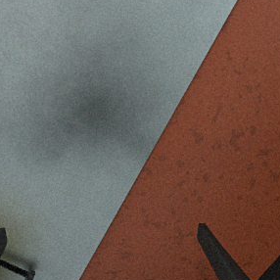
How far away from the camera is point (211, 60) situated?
0.429 feet

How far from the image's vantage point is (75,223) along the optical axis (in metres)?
0.150

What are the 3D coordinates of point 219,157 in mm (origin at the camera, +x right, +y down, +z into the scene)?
(41, 9, 151)

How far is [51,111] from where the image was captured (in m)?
0.124

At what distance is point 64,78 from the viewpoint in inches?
4.73

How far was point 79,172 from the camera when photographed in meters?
0.139

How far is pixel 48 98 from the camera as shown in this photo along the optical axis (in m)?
0.122

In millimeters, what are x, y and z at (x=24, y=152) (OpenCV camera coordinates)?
(-60, 6, 129)

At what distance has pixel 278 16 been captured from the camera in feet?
0.424

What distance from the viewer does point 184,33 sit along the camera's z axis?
12.3 centimetres

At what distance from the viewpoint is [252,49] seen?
13.2 centimetres
